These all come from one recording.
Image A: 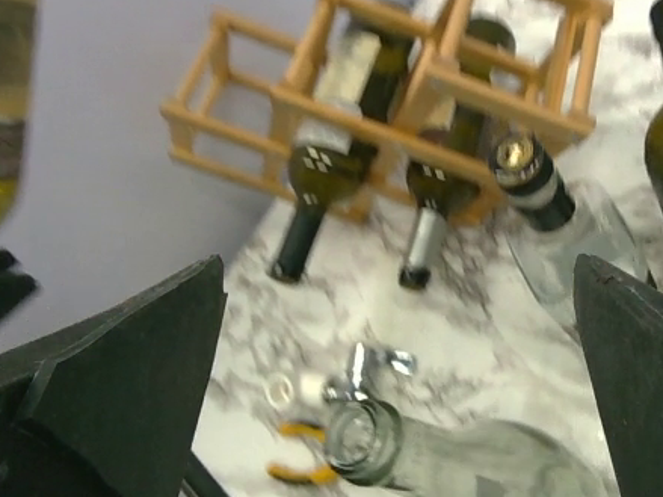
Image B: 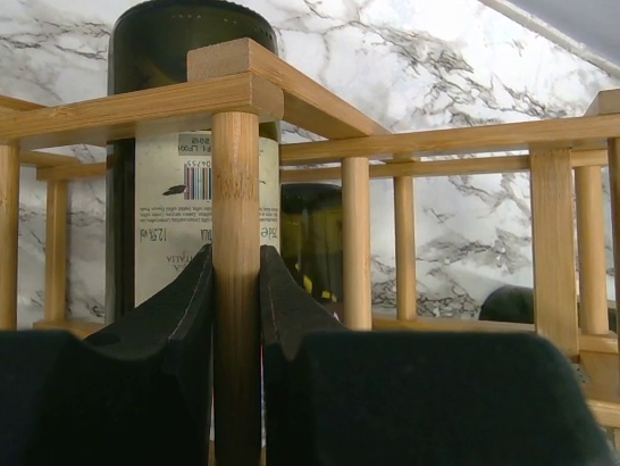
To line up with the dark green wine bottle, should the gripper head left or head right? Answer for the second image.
left
